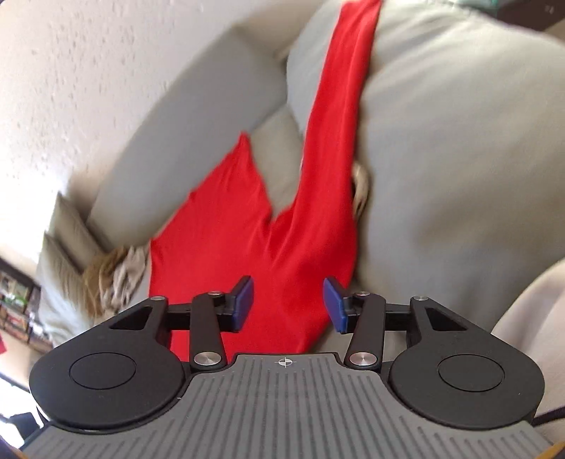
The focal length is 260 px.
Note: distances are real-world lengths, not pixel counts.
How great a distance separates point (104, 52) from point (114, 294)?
2.499 feet

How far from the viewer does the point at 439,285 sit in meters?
0.14

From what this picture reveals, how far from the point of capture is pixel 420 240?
160 millimetres

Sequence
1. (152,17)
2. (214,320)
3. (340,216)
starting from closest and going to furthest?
(214,320) < (340,216) < (152,17)

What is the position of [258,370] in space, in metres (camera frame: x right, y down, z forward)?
(-0.007, 0.034, 0.054)

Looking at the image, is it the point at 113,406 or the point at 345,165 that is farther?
the point at 345,165

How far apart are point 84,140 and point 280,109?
0.74m

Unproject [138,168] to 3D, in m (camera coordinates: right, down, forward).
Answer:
(-0.456, -0.169, 0.699)

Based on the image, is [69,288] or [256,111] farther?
[69,288]

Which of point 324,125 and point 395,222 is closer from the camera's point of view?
point 395,222

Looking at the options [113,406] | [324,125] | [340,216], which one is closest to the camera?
[113,406]

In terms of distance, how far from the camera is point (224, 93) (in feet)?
1.88

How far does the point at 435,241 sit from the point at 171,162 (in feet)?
2.29

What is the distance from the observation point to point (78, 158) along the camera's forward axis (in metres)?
0.74

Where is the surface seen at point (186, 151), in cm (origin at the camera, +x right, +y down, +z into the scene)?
(-27.4, -19.4, 65.3)

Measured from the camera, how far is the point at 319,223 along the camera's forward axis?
0.23m

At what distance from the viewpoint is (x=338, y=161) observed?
0.23 m

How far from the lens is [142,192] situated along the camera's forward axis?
2.410 feet

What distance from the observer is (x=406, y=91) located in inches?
7.41

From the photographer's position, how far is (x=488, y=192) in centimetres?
11.9

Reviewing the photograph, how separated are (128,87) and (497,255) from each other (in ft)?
3.01

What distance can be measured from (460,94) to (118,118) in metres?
0.92

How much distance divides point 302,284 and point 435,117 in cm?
17.4
